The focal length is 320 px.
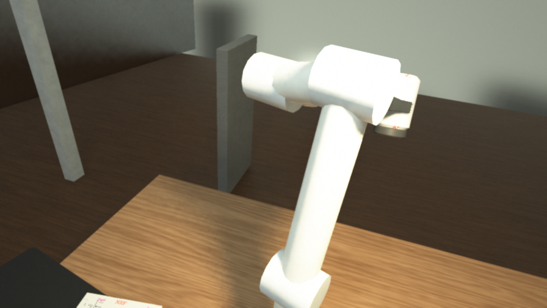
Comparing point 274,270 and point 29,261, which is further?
point 29,261

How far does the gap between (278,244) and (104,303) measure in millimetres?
381

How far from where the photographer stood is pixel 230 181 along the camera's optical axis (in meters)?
2.194

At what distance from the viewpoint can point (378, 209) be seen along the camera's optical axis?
2.220 metres

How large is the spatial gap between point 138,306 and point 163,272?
0.150 meters

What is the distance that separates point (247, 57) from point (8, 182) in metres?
1.793

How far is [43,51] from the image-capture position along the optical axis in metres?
1.804

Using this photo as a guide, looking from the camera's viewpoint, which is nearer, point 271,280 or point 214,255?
point 271,280

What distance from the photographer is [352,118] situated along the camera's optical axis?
1.155 ft

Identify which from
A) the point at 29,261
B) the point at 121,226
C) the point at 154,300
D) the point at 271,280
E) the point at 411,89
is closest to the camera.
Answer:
the point at 271,280

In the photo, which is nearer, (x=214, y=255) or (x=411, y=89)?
(x=411, y=89)

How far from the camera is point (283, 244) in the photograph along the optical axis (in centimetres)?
78.0

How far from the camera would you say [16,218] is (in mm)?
1891

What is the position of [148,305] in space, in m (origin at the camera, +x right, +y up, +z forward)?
(-0.207, -0.251, 0.538)

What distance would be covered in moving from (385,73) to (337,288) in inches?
20.40

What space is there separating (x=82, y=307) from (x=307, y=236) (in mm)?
399

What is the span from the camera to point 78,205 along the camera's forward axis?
2027mm

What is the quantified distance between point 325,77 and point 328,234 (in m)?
0.198

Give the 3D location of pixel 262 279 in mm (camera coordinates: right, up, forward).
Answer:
(-15, -176, 454)

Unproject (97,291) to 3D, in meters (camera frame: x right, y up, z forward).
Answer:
(-0.344, -0.269, 0.636)

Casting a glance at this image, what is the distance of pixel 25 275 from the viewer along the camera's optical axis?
65.2 centimetres

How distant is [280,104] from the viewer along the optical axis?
0.459 meters

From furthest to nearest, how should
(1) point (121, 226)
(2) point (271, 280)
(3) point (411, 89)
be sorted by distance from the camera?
(1) point (121, 226) → (3) point (411, 89) → (2) point (271, 280)
